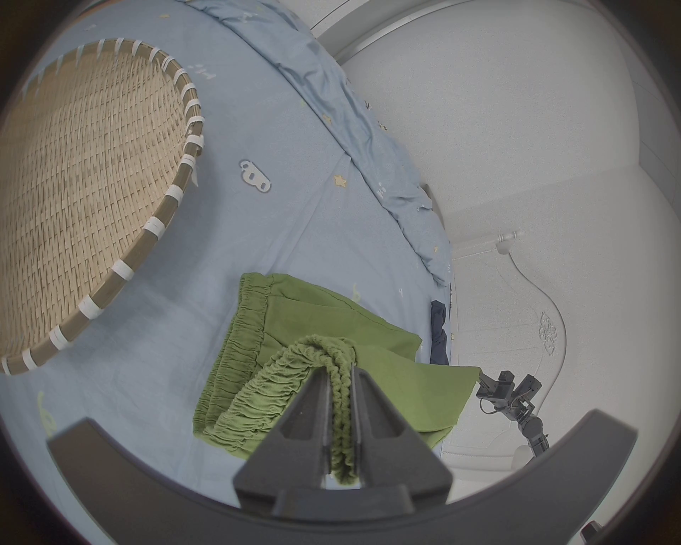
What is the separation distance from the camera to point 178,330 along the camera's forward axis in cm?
12.2

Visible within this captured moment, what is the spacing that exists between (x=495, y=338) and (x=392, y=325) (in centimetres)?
85.8

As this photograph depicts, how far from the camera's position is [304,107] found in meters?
0.324

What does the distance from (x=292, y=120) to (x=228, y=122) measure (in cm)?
14.5

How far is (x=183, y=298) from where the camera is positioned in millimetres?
131

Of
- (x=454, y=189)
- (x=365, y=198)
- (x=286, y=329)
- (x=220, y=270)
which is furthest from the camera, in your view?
(x=454, y=189)

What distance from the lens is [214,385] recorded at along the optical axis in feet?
0.382

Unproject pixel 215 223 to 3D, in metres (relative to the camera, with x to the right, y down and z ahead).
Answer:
(-0.130, -0.052, 0.165)

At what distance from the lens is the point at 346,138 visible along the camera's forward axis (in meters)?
0.399

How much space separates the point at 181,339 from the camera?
12.2 centimetres

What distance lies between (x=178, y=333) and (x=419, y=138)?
1.630 metres

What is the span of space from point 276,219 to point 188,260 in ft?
0.386

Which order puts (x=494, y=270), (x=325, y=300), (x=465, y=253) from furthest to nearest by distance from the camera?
(x=465, y=253)
(x=494, y=270)
(x=325, y=300)

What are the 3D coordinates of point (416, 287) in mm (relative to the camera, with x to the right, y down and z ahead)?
(257, 47, 591)

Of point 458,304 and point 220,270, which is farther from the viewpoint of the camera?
point 458,304

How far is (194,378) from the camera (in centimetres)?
12.1

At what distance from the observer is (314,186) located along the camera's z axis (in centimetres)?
29.4

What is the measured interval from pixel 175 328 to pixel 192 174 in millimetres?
126

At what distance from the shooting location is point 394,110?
1.005m

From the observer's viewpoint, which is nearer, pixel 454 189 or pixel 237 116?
pixel 237 116

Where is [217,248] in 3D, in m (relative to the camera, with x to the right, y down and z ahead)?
(-0.123, -0.025, 0.163)

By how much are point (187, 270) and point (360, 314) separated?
0.240 meters

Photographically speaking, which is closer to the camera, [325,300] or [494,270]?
[325,300]
